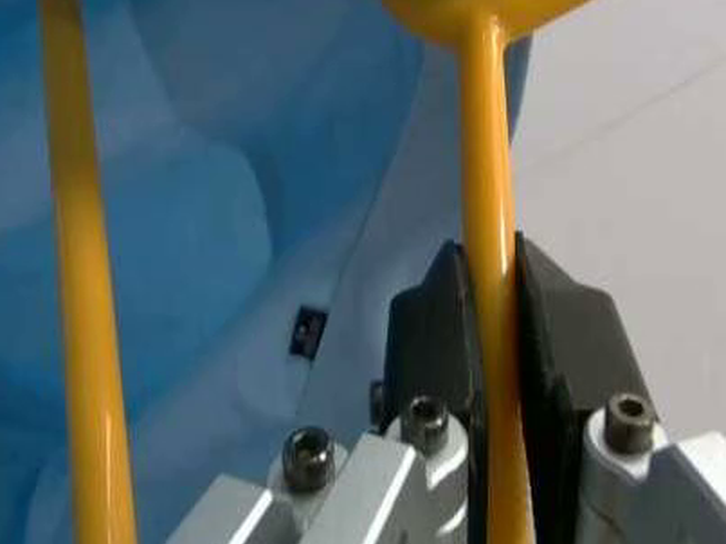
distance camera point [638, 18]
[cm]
60.2 cm
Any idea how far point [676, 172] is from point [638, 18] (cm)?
13.7 cm
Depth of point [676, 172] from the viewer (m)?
0.559 m
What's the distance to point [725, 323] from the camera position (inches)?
20.3 in
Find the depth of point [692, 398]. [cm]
51.4 cm
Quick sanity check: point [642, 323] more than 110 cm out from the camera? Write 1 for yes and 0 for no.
0
